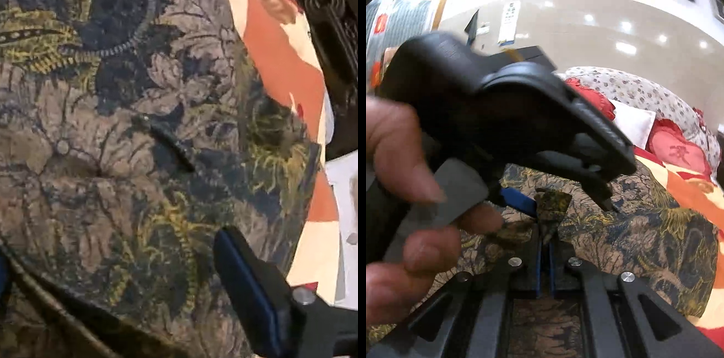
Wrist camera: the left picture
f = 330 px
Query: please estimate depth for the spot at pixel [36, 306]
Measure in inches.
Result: about 4.1 in
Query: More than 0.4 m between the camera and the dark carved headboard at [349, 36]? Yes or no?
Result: yes
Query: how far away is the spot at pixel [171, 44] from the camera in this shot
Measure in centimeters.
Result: about 17.3 cm
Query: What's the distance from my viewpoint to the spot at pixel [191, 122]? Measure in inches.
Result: about 7.5 in
